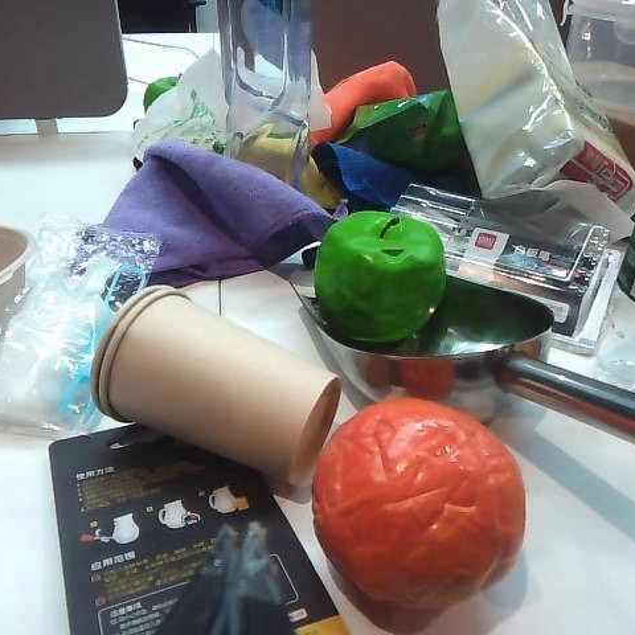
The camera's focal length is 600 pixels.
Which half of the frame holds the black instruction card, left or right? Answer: Left.
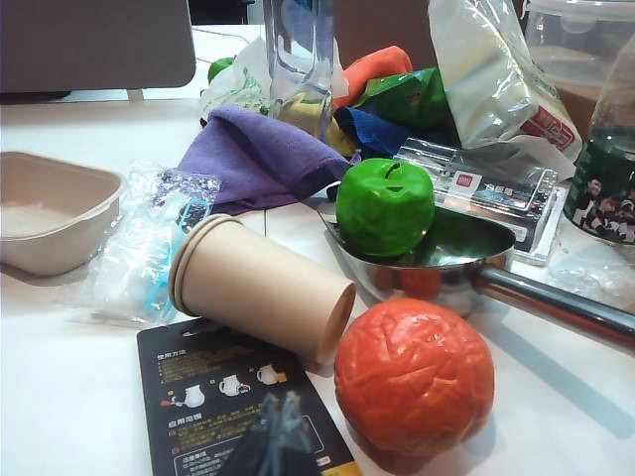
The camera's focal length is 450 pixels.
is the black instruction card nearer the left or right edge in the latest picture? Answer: Left.
